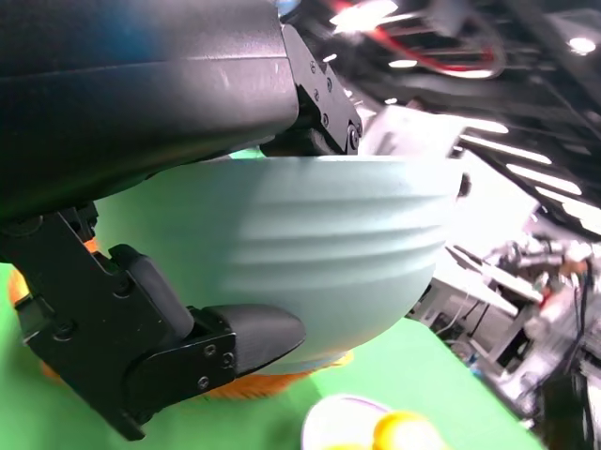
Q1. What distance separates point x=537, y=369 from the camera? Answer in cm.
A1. 236.5 cm

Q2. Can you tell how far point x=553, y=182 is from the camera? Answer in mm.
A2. 5097 mm

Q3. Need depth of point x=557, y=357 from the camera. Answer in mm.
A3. 2300 mm

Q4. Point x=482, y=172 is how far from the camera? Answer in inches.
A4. 181.9 in

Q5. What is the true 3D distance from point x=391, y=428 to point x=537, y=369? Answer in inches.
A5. 102.2 in

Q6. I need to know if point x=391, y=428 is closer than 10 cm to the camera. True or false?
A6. False

